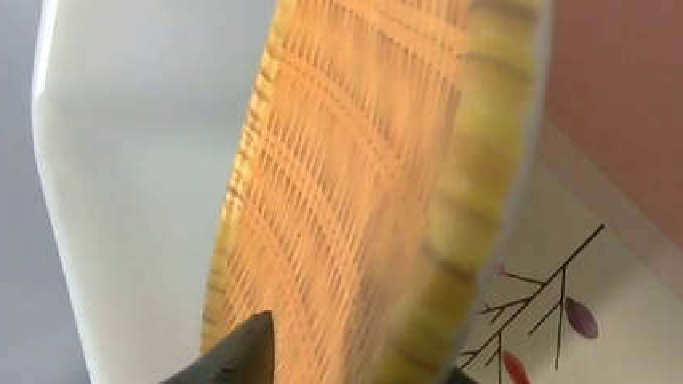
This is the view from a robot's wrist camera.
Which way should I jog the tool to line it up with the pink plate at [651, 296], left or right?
Right!
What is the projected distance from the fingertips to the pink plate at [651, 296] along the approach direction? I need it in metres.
The pink plate at [651, 296]: 0.008 m.
